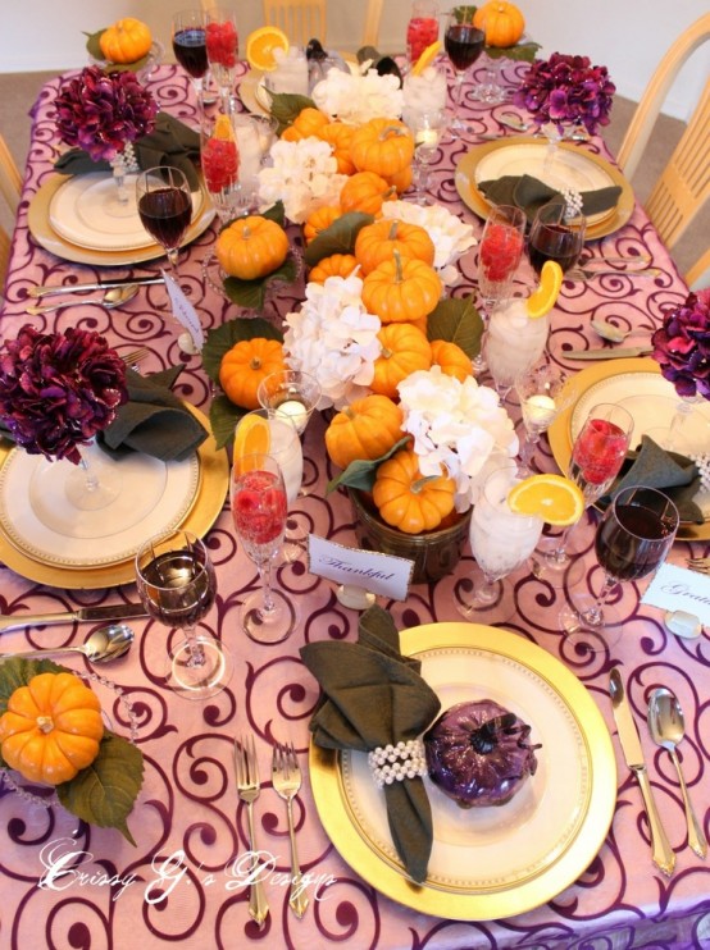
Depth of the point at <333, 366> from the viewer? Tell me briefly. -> 129.7 cm.
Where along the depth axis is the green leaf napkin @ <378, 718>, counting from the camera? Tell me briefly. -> The camera is 109.2 cm from the green leaf napkin @ <378, 718>.
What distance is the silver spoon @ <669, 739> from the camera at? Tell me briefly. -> About 115.8 cm.
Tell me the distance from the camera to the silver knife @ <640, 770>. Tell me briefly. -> It's 113.3 cm away.
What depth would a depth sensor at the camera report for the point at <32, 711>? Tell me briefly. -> Its depth is about 105.2 cm.
